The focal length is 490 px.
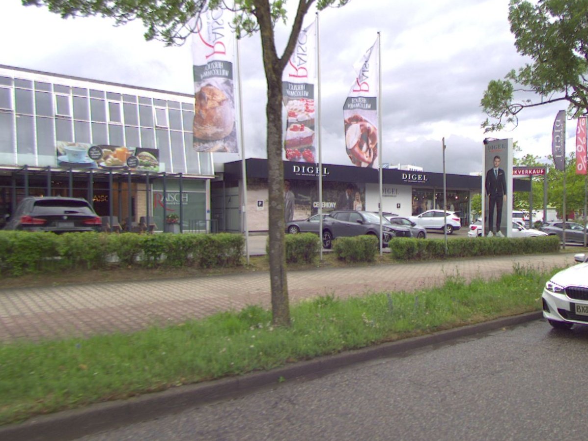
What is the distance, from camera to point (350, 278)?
11.4m

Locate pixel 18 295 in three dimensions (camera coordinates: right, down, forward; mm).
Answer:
(-4505, 1201, 8396)

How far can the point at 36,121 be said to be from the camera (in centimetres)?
2924

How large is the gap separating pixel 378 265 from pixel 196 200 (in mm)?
18045

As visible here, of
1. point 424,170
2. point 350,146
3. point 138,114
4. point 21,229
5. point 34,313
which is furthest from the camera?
point 424,170

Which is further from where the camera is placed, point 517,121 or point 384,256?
point 384,256

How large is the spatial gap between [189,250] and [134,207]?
58.7 ft

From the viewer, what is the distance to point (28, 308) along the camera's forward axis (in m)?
7.57

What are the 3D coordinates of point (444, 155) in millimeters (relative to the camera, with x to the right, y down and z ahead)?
(5488, -2272, 17355)

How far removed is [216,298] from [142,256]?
11.2 ft

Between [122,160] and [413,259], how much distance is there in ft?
56.2

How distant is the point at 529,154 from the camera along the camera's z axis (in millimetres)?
64443

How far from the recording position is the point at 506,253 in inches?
783

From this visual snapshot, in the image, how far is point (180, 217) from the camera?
29596mm

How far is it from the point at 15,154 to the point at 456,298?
75.4 feet

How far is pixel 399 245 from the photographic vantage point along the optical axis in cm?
1594

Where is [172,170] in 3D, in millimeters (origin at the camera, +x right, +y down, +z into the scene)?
(-6806, -2731, 28119)

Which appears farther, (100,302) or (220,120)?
(220,120)

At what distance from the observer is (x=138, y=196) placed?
28164 mm

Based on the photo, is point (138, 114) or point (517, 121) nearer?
point (517, 121)

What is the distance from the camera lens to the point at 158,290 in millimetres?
9170

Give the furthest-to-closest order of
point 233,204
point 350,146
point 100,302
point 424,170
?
point 424,170
point 233,204
point 350,146
point 100,302

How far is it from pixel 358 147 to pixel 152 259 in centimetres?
720
